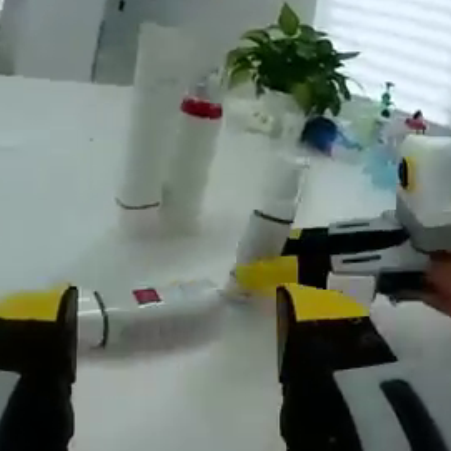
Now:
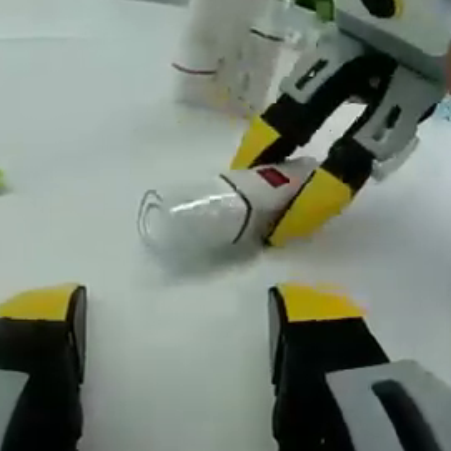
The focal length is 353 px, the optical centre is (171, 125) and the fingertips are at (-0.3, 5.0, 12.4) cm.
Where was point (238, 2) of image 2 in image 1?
[183, 129]
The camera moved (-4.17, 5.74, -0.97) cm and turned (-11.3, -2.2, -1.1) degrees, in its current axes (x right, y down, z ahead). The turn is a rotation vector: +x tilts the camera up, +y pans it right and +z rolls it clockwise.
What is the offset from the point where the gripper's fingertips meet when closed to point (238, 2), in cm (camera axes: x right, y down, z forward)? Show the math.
Same point in image 1: (183, 129)
Lens distortion: too large to triangulate
Depth by eye ≈ 31.2 cm
Right of the camera ≈ 6.3 cm
Down from the camera ≈ -11.5 cm
Offset = (right, down, depth) - fingertips = (6.3, -11.5, 31.2) - (-0.3, 5.0, 12.4) = (6.6, -16.5, 18.8) cm
Is that point where the fingertips would close? no
